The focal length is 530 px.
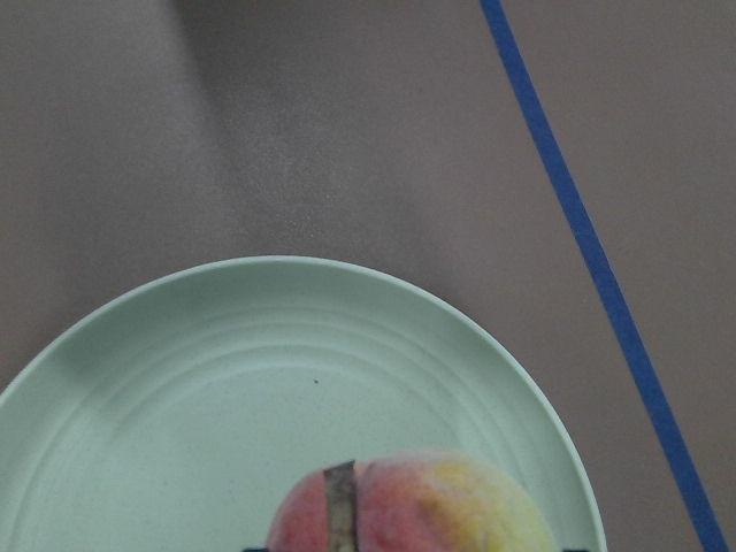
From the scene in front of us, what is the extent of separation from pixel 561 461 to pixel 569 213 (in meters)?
0.108

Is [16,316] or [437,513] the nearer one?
[437,513]

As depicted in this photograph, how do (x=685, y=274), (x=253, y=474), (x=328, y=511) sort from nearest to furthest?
(x=328, y=511) → (x=253, y=474) → (x=685, y=274)

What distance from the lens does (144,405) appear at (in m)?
0.203

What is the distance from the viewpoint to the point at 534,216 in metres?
0.237

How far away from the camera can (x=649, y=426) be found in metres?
0.221

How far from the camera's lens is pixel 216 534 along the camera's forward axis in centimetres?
20.0

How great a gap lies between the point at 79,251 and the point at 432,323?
0.150m

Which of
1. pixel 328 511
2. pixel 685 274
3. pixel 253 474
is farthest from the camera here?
pixel 685 274

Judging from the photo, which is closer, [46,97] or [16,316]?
[16,316]

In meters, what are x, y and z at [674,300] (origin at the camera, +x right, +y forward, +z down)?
(0.134, 0.233, 0.012)

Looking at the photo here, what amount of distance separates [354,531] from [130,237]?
0.488ft

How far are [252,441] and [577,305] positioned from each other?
0.147m

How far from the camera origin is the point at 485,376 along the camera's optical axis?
201 millimetres

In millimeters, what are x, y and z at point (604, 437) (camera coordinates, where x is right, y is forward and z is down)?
(98, 219, 68)

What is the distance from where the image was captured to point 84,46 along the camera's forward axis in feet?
0.796

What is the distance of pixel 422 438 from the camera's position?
0.209 m

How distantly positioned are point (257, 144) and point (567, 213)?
0.467 ft

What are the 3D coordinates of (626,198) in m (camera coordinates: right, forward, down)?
(0.117, 0.241, -0.035)

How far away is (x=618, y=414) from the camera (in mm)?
221

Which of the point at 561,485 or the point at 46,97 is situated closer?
the point at 561,485

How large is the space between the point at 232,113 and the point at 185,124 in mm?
21

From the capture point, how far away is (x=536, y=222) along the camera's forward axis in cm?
23.6
